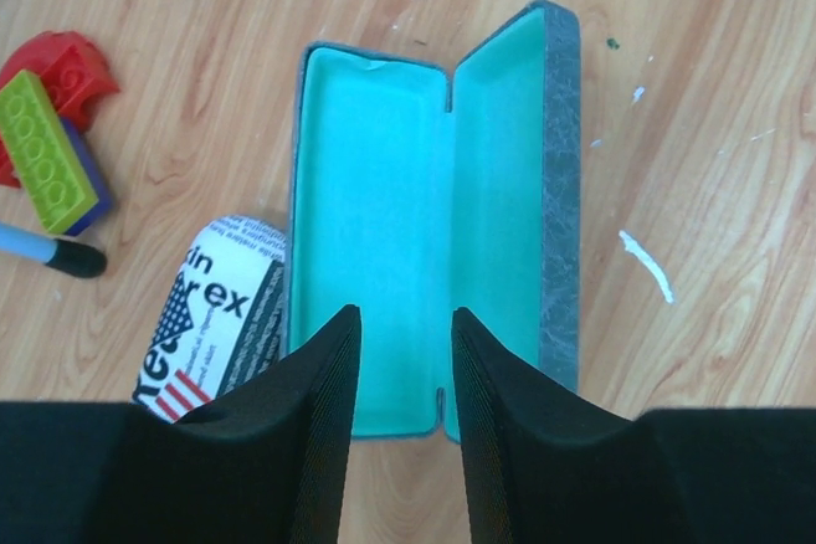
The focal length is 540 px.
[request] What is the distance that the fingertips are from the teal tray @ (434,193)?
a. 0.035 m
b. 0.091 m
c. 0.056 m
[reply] b
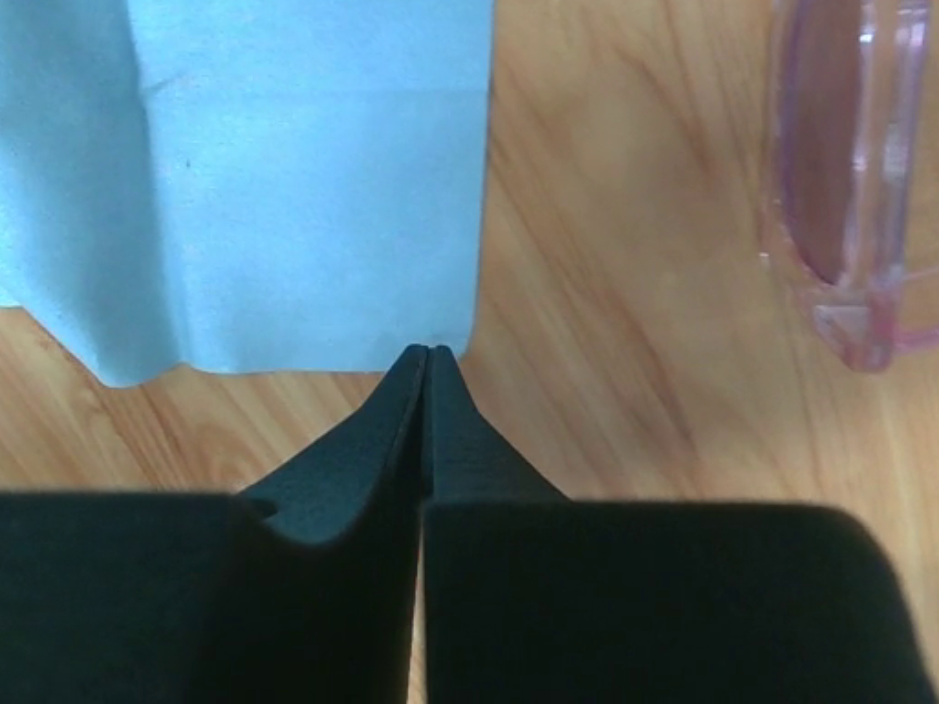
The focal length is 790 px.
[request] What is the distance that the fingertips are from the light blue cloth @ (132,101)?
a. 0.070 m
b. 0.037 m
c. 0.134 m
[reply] a
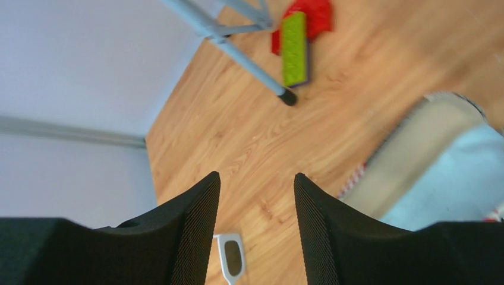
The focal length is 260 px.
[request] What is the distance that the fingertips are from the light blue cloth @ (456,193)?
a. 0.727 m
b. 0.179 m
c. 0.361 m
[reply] b
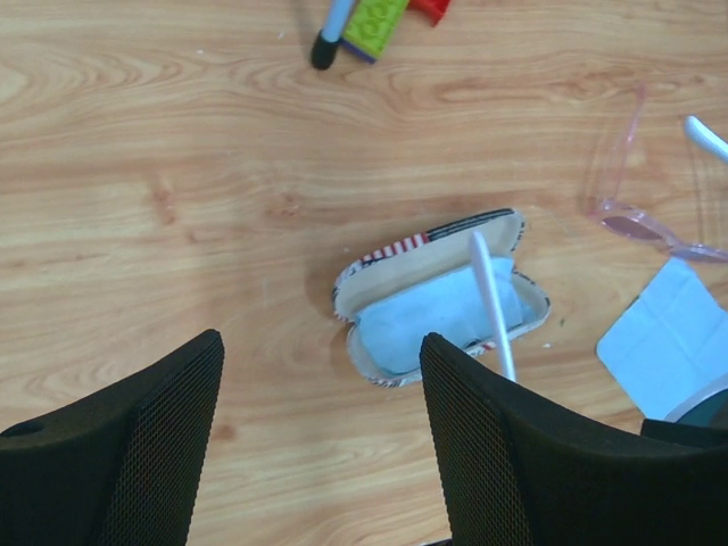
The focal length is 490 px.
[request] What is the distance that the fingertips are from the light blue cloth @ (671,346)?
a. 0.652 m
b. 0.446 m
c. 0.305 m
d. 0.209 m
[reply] b
